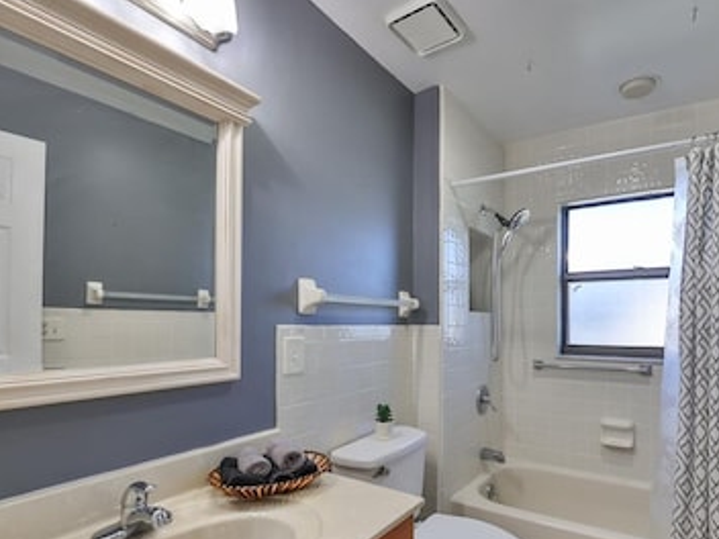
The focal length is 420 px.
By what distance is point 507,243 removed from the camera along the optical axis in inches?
95.7

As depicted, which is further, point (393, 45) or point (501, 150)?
point (501, 150)

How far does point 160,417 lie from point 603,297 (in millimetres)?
2189

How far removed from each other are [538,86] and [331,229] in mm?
1198

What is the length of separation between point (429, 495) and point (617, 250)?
64.9 inches

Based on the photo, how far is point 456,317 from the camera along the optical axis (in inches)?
77.7

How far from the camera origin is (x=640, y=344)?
2030 mm

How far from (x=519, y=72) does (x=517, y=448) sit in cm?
193

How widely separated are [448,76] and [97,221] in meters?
1.51

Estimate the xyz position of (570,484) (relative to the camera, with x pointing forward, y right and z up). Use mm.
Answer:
(1956, 1154, -1163)

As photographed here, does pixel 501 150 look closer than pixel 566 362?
No

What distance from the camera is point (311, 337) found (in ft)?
4.72

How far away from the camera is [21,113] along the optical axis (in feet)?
3.19

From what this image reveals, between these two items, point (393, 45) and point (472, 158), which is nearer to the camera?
point (393, 45)

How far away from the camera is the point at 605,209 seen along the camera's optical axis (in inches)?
88.6

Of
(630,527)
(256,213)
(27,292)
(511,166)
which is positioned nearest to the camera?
(27,292)

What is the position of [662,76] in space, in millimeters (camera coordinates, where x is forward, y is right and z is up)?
(1789, 1337, 815)

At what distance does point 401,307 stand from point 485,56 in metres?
1.06

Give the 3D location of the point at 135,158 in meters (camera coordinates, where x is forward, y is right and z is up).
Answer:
(1.13, -0.49, 0.24)

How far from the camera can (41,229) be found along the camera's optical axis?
967mm

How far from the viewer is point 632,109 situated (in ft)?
6.77

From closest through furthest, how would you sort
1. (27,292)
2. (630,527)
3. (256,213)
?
(27,292), (256,213), (630,527)

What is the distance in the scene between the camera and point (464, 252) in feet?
6.95
